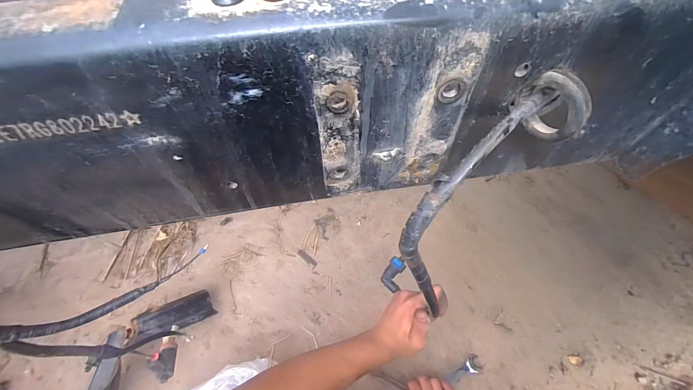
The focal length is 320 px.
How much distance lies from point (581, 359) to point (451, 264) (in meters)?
0.326

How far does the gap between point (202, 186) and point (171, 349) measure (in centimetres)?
45.1

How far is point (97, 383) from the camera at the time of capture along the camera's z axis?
59.5cm

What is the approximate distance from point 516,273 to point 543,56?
0.739 m

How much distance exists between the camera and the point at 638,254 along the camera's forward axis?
85.2cm

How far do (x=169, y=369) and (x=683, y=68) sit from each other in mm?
717

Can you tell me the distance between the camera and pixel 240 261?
0.845 meters

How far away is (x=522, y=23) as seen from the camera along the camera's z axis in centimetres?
17.5

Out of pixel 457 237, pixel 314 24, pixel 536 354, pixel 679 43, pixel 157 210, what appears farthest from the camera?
pixel 457 237

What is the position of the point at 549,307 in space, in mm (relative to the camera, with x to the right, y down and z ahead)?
(484, 269, 756)

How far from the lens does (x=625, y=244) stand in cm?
87.1

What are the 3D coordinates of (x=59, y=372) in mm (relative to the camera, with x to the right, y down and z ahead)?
(-627, 389, 693)

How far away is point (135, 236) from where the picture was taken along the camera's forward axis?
903 millimetres

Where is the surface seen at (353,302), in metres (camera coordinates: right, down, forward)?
(0.016, 0.263, 0.776)

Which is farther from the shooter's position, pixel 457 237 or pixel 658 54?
pixel 457 237

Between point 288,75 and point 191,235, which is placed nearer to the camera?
point 288,75

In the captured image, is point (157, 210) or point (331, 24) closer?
point (331, 24)

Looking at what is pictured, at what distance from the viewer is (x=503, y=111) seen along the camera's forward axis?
0.230m

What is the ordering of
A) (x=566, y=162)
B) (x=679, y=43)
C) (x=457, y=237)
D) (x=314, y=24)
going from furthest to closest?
(x=457, y=237) → (x=566, y=162) → (x=679, y=43) → (x=314, y=24)

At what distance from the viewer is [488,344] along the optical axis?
702 millimetres

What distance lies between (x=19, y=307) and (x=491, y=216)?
1.271 meters

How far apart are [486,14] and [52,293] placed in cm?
114.7

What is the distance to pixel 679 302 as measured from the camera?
765 mm
